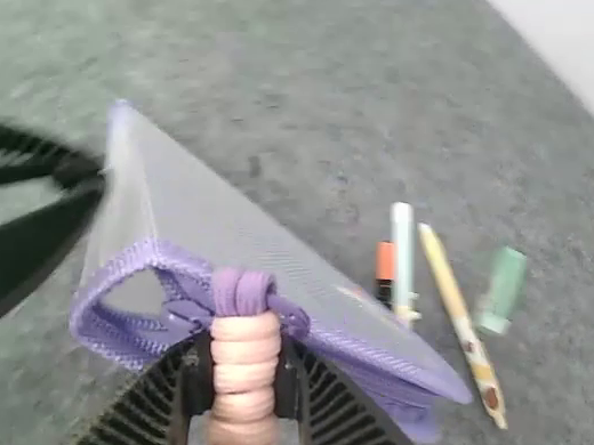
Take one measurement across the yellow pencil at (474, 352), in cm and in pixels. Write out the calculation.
Real size ≈ 14.6 cm
Opposite edges: (425, 224), (504, 428)
Size in pixels = sqrt((504 - 425)^2 + (428 - 224)^2) = 219 px
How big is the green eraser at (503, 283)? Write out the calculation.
Real size ≈ 6.0 cm
Opposite edges: (488, 330), (515, 250)
Size in pixels = sqrt((515 - 488)^2 + (330 - 250)^2) = 84 px
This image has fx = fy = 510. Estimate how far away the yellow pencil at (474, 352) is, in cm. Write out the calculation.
Depth = focal length * real size / size in pixels = 510 * 14.6 / 219 = 34.0 cm
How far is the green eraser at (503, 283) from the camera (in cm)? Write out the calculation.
Depth = focal length * real size / size in pixels = 510 * 6.0 / 84 = 36.4 cm
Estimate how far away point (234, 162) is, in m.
0.335
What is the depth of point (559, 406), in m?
0.356
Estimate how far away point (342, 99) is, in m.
0.358
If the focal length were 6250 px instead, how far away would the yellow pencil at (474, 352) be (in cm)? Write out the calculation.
Depth = focal length * real size / size in pixels = 6250 * 14.6 / 219 = 416.7 cm
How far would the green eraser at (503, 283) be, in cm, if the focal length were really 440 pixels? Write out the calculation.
Depth = focal length * real size / size in pixels = 440 * 6.0 / 84 = 31.4 cm
